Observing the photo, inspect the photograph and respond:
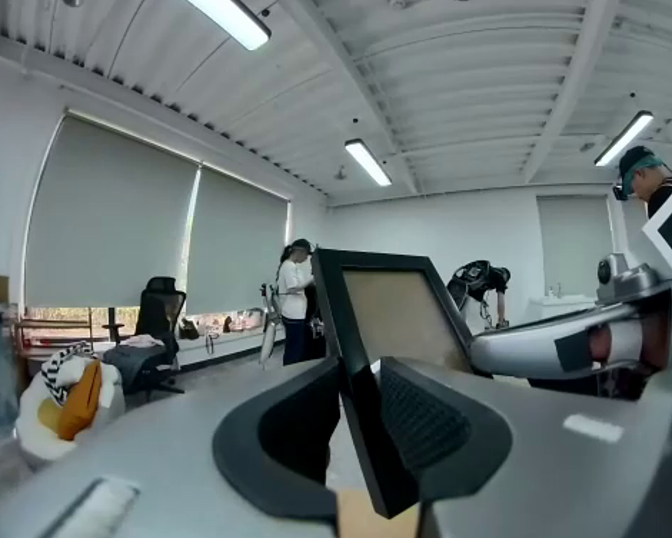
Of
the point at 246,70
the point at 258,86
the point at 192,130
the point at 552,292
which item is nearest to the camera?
the point at 246,70

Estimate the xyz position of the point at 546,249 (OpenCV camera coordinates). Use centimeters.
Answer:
(333.9, -26.8, 251.9)

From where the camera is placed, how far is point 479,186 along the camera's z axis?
290.7 centimetres

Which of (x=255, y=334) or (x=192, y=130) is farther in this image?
(x=255, y=334)

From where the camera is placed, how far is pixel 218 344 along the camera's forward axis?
2.407 metres

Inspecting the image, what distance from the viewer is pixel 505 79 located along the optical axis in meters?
1.087

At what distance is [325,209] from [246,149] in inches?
80.80

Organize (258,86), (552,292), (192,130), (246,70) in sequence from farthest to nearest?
(552,292) → (192,130) → (258,86) → (246,70)

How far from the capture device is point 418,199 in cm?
356.2

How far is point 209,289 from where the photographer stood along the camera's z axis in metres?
2.512

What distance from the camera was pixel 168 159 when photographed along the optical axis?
1945 millimetres

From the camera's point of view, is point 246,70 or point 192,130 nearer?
point 246,70

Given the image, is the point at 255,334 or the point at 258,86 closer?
the point at 258,86

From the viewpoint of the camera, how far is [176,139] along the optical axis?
191.1 centimetres

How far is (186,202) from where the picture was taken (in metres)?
2.213

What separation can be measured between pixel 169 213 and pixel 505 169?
4.522 meters

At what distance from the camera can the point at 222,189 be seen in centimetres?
259.9

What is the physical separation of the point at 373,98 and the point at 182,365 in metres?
3.314

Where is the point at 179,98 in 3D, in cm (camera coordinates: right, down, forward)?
(-157.7, -163.2, 151.5)

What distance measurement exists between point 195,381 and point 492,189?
4.878 meters

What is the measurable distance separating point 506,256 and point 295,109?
3.599m

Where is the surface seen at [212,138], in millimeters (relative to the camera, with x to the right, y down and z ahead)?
(-1485, -1511, 2127)

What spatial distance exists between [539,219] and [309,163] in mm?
3790
